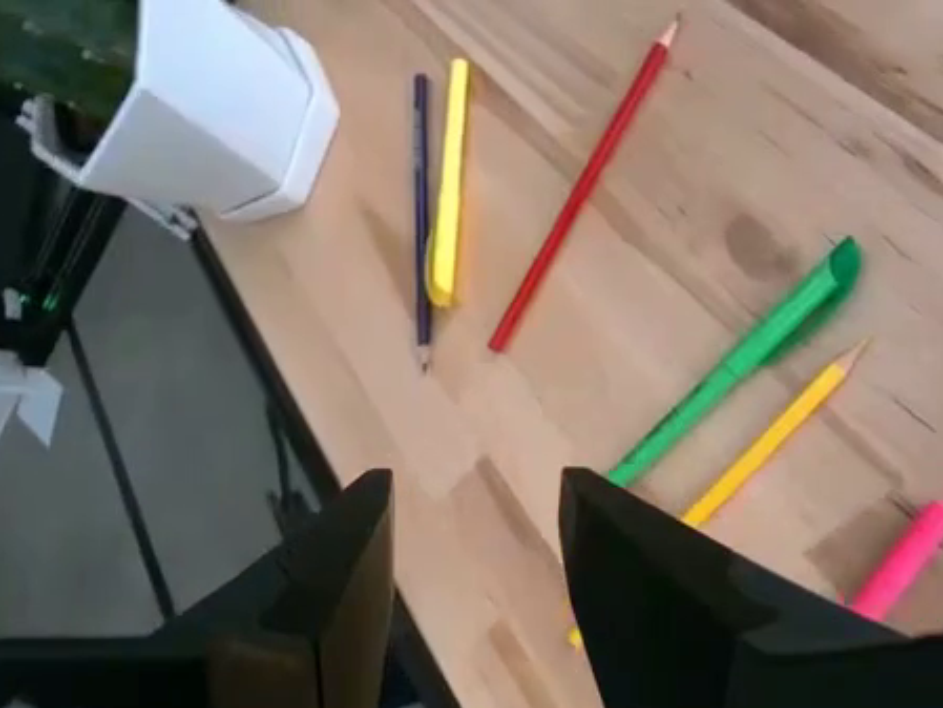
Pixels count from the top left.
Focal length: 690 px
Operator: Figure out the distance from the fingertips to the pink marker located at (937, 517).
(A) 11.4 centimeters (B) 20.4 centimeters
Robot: (B) 20.4 centimeters
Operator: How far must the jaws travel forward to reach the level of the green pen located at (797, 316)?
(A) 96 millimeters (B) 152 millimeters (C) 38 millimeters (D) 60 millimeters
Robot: (B) 152 millimeters
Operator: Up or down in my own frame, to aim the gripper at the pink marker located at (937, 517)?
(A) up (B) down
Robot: (B) down
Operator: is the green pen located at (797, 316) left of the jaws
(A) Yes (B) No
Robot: (B) No
